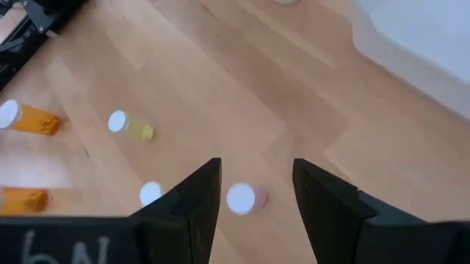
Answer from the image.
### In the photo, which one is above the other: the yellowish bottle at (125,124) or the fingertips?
The yellowish bottle at (125,124).

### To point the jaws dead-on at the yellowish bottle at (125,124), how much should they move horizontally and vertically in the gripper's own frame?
Left 13.7 cm and down 3.5 cm.

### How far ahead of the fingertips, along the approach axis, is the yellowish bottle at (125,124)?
Approx. 16.8 cm.

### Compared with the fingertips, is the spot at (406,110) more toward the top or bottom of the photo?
Top.

